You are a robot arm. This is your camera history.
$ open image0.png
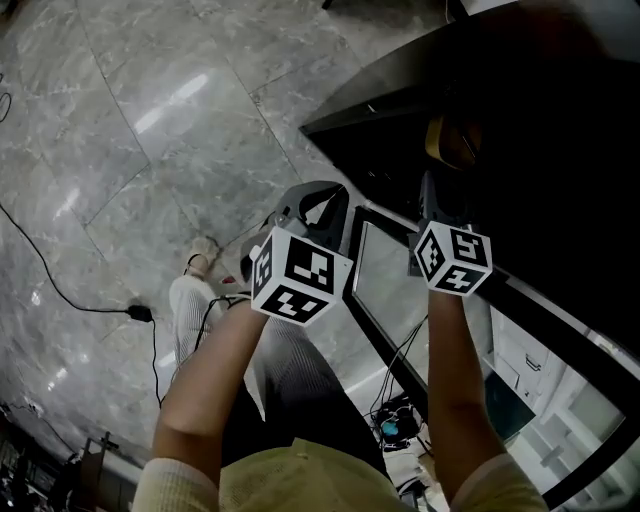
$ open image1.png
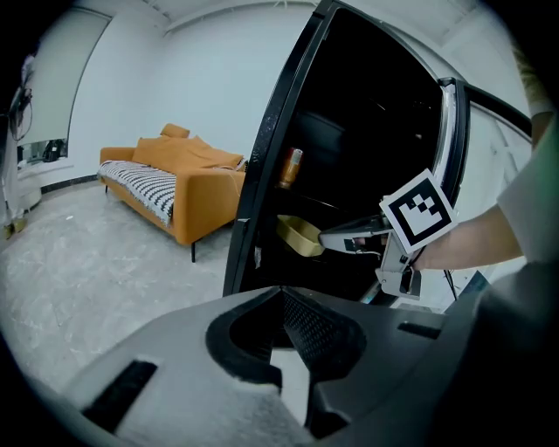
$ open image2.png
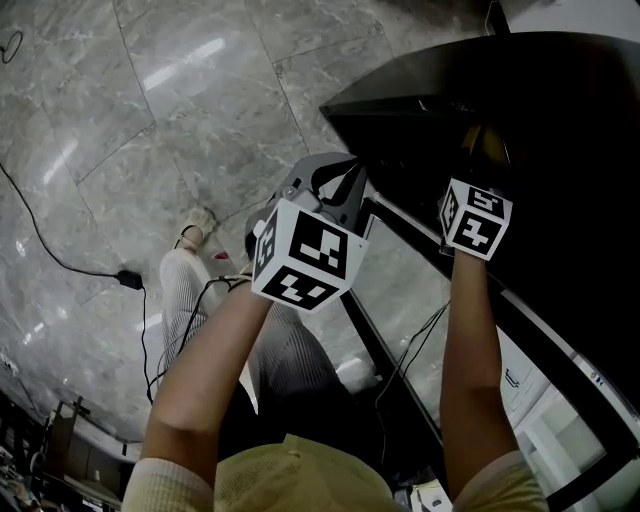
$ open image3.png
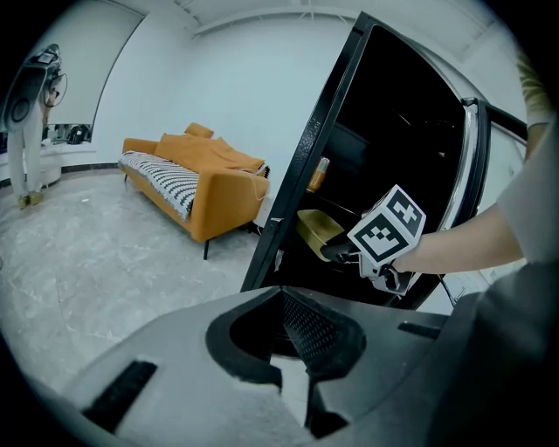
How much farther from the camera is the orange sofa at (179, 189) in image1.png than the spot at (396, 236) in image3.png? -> 365 mm
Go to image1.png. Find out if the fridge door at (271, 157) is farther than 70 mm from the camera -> yes
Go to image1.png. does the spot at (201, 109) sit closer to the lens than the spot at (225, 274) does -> no
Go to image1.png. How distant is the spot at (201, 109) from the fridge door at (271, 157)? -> 1454 mm
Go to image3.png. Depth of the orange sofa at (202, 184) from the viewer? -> 519 mm
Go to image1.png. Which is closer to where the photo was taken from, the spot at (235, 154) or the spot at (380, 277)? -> the spot at (380, 277)
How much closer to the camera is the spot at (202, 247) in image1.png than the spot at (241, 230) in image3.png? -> 356 mm
